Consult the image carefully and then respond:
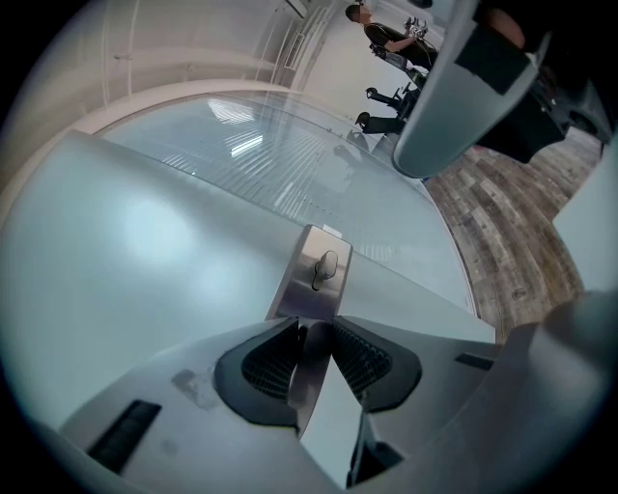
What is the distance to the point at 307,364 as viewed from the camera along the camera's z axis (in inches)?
3.76

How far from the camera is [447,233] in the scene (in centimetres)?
89.7

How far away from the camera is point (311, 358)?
9.7cm

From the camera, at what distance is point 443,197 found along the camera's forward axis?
1070mm

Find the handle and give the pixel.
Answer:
(314, 352)

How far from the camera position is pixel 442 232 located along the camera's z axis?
0.85m

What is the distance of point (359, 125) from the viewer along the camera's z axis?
1.71 metres

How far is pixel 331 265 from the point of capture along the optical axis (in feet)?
0.46
